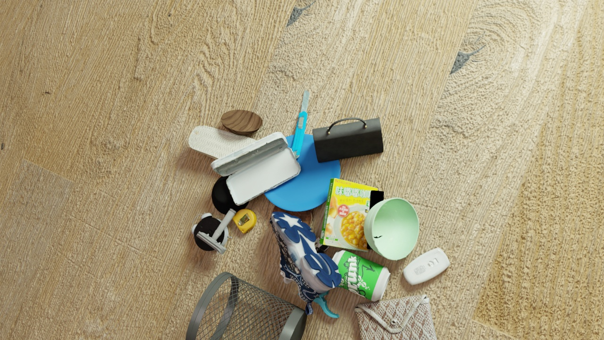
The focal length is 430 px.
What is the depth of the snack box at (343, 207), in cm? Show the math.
Opposite edges: (354, 182), (343, 248)
Real span across the line of sight ~ 16.9 cm
Apparent span = sqrt((354 - 343)**2 + (248 - 182)**2) = 67 px
Distance = focal length * real span / apparent span = 430 * 16.9 / 67 = 108.5 cm
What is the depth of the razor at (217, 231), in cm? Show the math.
Opposite edges: (232, 209), (220, 254)
Real span across the line of sight ~ 12.8 cm
Apparent span = sqrt((232 - 220)**2 + (254 - 209)**2) = 47 px
Distance = focal length * real span / apparent span = 430 * 12.8 / 47 = 117.1 cm
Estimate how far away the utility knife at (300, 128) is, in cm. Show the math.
Opposite edges: (308, 90), (295, 156)
Real span across the line of sight ~ 18.7 cm
Apparent span = sqrt((308 - 295)**2 + (156 - 90)**2) = 67 px
Distance = focal length * real span / apparent span = 430 * 18.7 / 67 = 120.0 cm
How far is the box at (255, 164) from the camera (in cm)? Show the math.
Opposite edges: (226, 185), (292, 151)
Real span across the line of sight ~ 19.5 cm
Apparent span = sqrt((292 - 226)**2 + (185 - 151)**2) = 74 px
Distance = focal length * real span / apparent span = 430 * 19.5 / 74 = 113.3 cm
